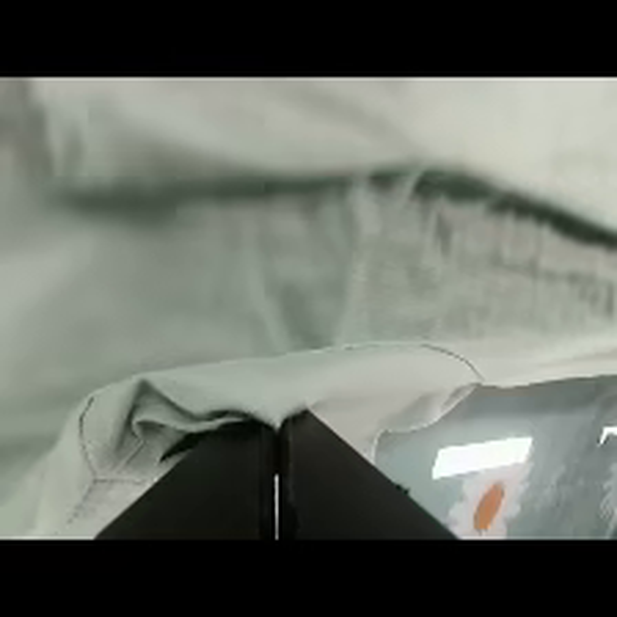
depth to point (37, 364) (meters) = 0.22
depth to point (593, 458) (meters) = 0.62
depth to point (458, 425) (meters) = 0.43
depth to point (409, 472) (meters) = 0.41
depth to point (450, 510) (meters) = 0.46
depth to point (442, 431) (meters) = 0.42
